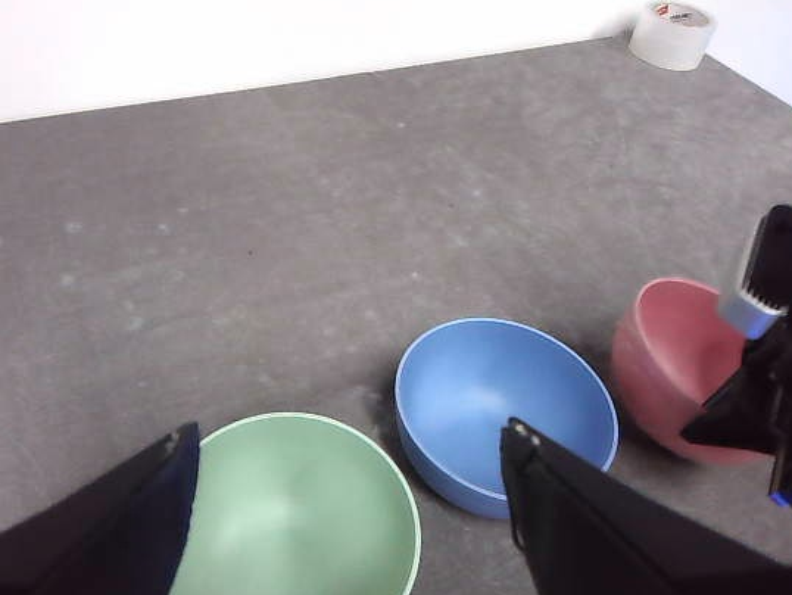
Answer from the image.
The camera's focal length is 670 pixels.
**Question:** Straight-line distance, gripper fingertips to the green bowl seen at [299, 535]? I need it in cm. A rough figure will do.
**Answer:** 33 centimeters

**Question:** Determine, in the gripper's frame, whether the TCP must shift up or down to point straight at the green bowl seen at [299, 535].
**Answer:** Down

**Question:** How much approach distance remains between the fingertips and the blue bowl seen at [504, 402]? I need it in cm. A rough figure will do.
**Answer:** 34 centimeters

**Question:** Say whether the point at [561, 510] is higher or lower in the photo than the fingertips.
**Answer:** Lower

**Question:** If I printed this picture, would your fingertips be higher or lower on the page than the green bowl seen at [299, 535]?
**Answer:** Higher

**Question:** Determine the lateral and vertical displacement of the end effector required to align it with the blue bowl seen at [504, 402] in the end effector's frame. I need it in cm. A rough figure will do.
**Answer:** Right by 12 centimeters / down by 18 centimeters

